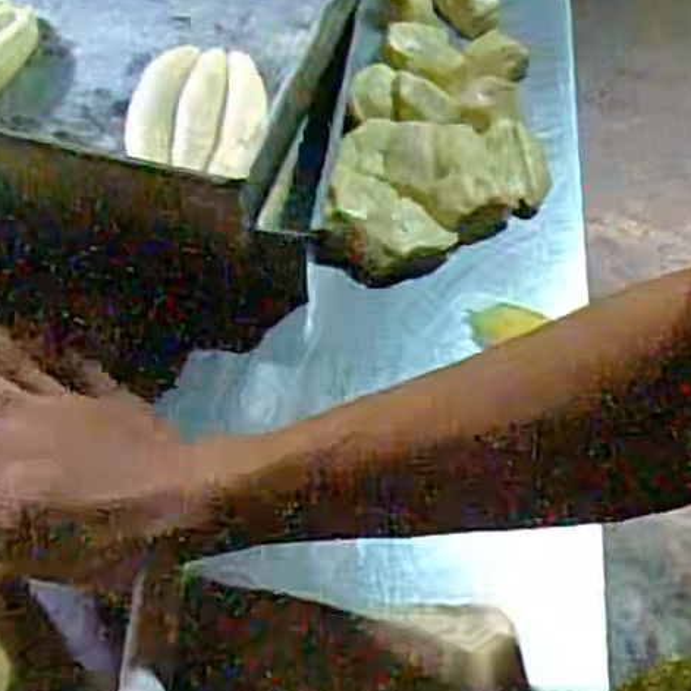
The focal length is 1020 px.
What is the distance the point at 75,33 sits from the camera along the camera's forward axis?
0.65 meters

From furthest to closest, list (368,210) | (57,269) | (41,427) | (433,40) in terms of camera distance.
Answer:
(433,40) → (368,210) → (57,269) → (41,427)

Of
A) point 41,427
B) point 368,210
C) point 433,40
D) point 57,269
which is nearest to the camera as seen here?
point 41,427

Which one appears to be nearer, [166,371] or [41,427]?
[41,427]

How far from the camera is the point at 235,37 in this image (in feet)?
2.14

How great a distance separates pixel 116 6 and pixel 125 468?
0.36 meters

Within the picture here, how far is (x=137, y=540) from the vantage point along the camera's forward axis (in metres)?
0.44

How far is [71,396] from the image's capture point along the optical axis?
1.628 feet

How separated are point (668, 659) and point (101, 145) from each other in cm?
39.8

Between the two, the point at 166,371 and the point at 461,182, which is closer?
the point at 166,371

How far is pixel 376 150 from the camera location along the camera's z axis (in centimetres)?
63.7

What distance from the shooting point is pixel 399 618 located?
1.601 ft

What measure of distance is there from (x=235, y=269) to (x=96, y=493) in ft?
0.59

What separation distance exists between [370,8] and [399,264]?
231 millimetres

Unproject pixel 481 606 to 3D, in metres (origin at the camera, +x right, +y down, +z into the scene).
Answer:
(0.063, 0.120, 0.491)

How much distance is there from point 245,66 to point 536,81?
223 millimetres

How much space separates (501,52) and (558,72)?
1.97 inches

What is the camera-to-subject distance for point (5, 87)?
0.60m

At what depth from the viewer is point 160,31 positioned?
656mm

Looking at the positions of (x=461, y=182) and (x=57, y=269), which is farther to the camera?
(x=461, y=182)

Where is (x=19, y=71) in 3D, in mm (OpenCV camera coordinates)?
(-200, -168, 610)

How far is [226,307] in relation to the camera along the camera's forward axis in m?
0.58

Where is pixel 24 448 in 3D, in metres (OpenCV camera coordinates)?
(-0.143, 0.044, 0.459)
